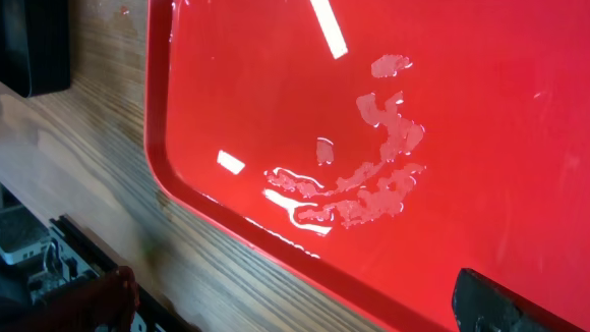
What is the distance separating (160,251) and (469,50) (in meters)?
0.35

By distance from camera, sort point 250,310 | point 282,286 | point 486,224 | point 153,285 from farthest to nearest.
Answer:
point 153,285 > point 250,310 > point 282,286 > point 486,224

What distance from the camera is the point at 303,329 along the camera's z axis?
0.28 metres

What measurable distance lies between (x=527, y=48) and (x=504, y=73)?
0.047 feet

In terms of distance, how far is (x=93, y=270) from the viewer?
0.42 meters

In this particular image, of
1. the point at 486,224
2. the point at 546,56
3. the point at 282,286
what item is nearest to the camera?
the point at 546,56

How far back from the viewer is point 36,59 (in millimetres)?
348

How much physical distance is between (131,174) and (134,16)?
16.5 centimetres

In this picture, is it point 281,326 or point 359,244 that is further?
point 281,326

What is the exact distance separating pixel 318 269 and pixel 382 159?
98 mm

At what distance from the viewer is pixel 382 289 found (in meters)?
0.23

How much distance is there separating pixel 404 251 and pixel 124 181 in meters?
0.32

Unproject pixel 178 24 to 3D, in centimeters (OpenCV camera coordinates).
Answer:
(-9.7, -11.7, 27.2)

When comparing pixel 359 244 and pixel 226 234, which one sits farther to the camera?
pixel 226 234

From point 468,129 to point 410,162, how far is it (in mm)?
36

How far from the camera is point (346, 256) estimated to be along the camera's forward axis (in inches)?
9.34

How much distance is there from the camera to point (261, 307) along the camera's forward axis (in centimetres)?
30.3

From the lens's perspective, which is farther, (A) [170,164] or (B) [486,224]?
(A) [170,164]

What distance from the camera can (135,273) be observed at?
0.41 m

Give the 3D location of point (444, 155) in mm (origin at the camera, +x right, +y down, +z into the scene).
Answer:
(84, -6, 186)

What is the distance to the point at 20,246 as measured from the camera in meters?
1.75

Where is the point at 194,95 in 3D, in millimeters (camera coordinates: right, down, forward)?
(-86, -60, 281)

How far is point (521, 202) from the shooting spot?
0.17 m
